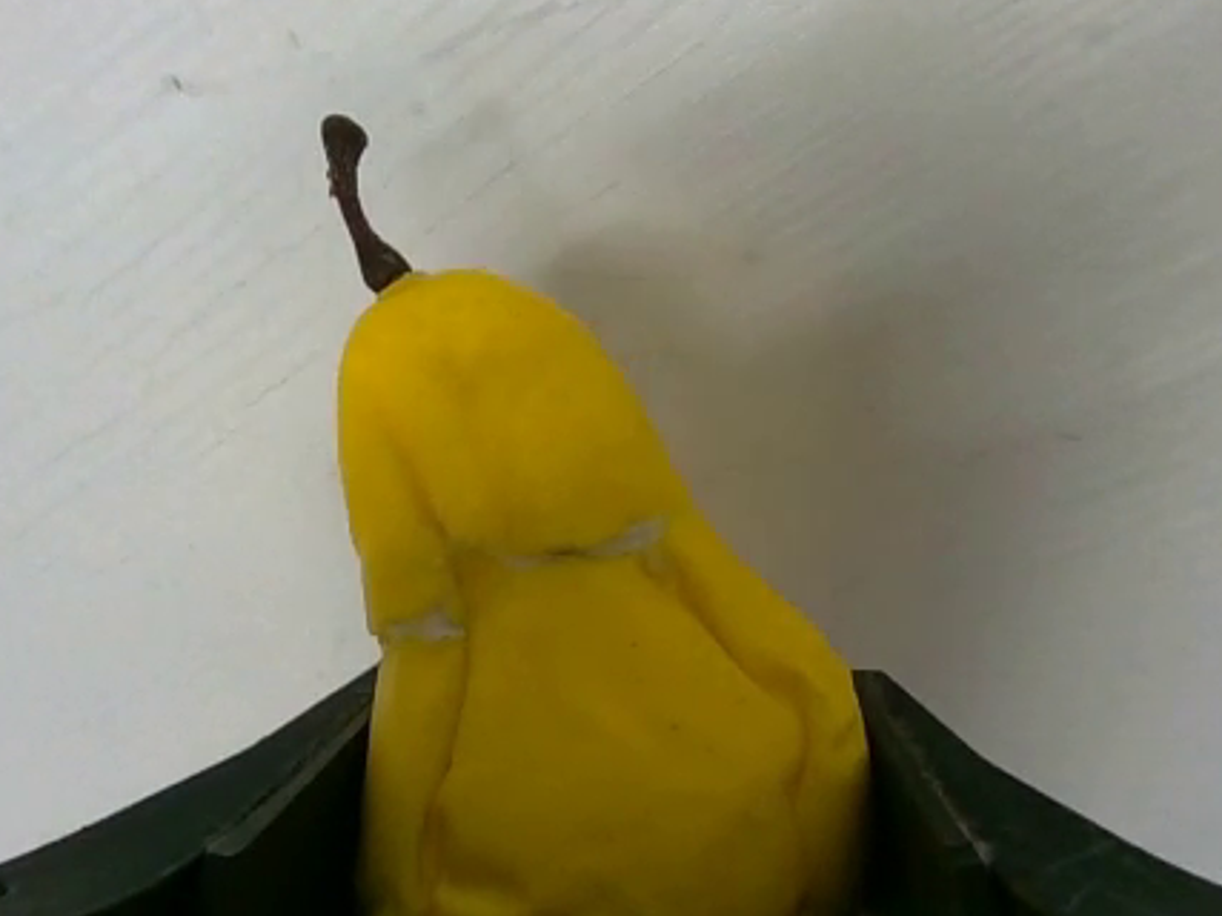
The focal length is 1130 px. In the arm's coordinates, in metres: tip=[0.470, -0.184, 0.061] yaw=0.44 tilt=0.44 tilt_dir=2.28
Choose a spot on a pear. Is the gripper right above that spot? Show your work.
Pear: pixel (565, 731)
Spot straight below the gripper: (630, 692)
Offset right in the image: about 0.001 m
Offset up in the image: about 0.019 m, after correcting for the viewing angle (in raw pixels, the point is below the landing spot)
Image right, in the arm's axes = (cos(yaw), sin(yaw)) = (cos(0.44), sin(0.44)) = (0.905, 0.426)
Image up, in the arm's axes = (-sin(yaw), cos(yaw)) = (-0.426, 0.905)
Move = offset right * image right + offset up * image up = 0.001 * (0.905, 0.426) + 0.019 * (-0.426, 0.905) = (-0.007, 0.018) m
Goal = tip + move = (0.470, -0.184) + (-0.007, 0.018) = (0.463, -0.166) m
Distance to move = sqrt((-0.007)^2 + 0.018^2) = 0.019 m
Lined up (within 0.02 m)? 0.019 < 0.02, so yes
